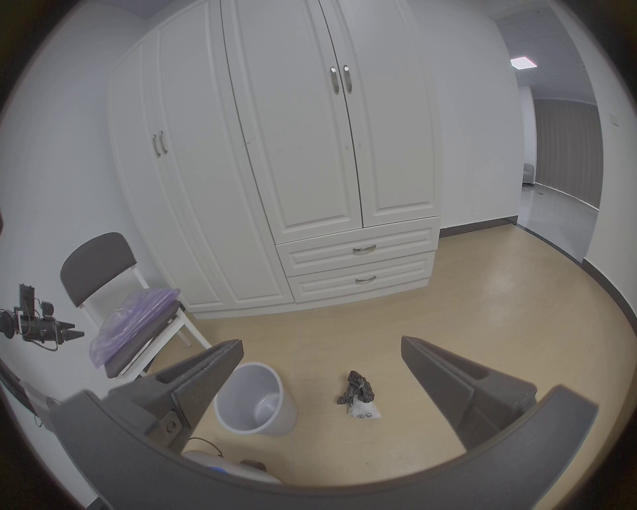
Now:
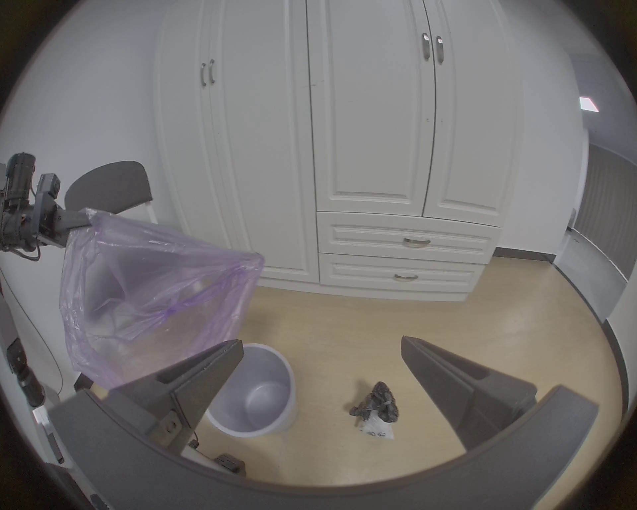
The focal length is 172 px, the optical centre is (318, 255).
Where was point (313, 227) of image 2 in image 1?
[276, 258]
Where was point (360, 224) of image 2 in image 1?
[313, 247]
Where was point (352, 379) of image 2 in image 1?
[337, 375]
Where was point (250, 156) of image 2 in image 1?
[210, 210]
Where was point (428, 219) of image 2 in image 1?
[369, 228]
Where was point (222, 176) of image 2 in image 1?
[191, 230]
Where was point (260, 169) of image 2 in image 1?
[221, 220]
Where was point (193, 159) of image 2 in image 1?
[163, 219]
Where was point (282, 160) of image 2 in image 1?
[237, 209]
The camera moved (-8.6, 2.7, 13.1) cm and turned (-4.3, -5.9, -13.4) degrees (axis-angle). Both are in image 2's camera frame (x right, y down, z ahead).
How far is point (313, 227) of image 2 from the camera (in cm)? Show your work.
Same point in image 1: (276, 258)
Lens distortion: small
Without the rotation = (276, 258) rotated by (4.3, 5.9, 13.4) degrees = (296, 238)
Parallax in x = 296 - 313 = -17 px
Pixels from centre = 296 - 318 = -22 px
Depth = (focal length × move right - pixels from centre × move ahead) / parallax = (172 × (-8.6) - (-22) × 13.1) / (-17) = (-1479.2 - (-288.2)) / (-17) = -1191 / (-17) = 70.1 cm
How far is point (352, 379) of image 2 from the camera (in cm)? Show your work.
Same point in image 1: (337, 375)
Lens distortion: too large to triangulate
Estimated depth ≈ 52.0 cm
